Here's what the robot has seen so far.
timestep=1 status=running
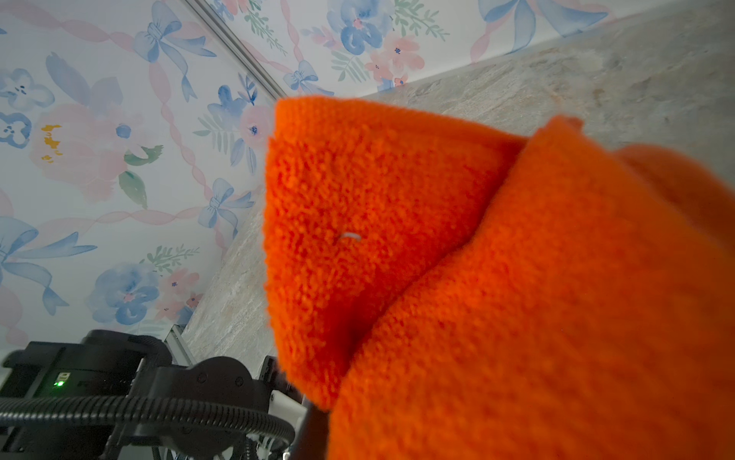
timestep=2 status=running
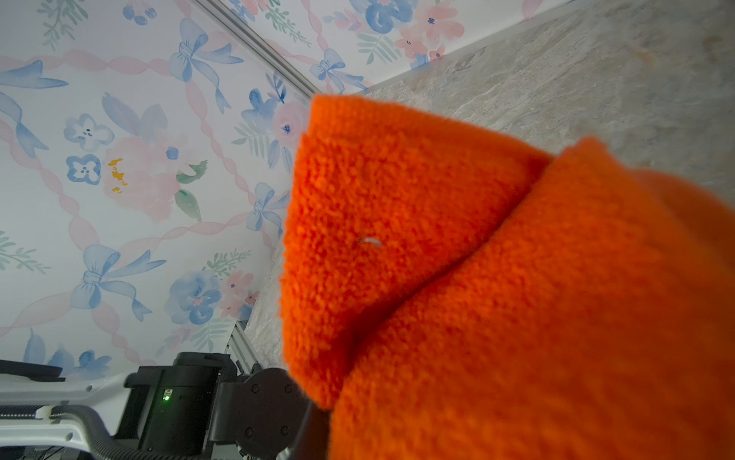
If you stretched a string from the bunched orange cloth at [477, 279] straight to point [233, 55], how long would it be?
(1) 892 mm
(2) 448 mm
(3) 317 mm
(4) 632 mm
1
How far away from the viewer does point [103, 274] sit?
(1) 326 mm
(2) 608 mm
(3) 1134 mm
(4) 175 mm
2
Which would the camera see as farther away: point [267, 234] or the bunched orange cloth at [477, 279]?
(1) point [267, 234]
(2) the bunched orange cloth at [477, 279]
1
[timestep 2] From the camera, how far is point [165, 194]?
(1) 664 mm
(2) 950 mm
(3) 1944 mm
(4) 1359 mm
1
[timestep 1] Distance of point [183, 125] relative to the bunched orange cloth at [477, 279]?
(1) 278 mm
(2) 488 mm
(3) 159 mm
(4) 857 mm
4
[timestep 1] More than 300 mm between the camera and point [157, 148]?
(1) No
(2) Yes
2
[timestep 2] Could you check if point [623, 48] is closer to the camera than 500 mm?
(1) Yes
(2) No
1
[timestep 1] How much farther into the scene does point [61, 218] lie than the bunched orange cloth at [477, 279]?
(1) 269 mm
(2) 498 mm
2
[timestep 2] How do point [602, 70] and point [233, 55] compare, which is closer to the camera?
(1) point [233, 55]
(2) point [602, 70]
2
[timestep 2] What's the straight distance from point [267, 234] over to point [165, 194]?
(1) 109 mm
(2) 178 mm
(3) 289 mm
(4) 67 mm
3
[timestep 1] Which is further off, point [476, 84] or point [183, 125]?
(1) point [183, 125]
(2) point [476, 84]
1
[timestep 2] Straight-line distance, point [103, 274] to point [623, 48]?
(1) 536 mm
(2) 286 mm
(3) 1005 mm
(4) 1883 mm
3
